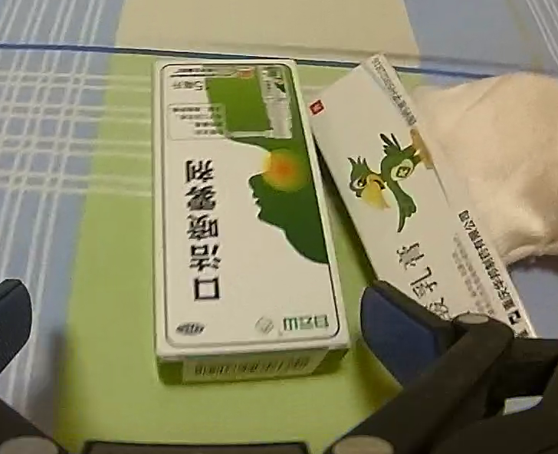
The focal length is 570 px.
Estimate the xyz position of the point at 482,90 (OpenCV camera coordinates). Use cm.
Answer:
(8.5, -5.3, 22.1)

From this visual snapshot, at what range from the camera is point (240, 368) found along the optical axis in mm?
171

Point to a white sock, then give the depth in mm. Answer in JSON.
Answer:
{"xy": [527, 159], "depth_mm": 199}

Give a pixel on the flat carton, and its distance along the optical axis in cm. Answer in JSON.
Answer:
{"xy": [247, 213], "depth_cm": 18.0}

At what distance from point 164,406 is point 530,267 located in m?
0.151

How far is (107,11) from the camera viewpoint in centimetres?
25.5

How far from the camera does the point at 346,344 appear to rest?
165 millimetres

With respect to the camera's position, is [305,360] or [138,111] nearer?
[305,360]

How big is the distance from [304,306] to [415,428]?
0.096 meters

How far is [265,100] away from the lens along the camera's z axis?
0.663 ft

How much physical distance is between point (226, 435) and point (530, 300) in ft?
0.415

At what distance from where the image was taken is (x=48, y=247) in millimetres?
197

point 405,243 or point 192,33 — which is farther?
point 192,33

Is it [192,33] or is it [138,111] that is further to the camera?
[192,33]

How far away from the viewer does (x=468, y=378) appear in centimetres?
8.5

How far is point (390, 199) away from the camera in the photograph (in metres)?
0.192

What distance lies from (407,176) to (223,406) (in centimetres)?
9.7

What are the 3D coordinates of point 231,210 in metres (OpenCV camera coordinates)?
(-0.015, -0.005, 0.179)

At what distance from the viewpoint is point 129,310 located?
7.51 inches
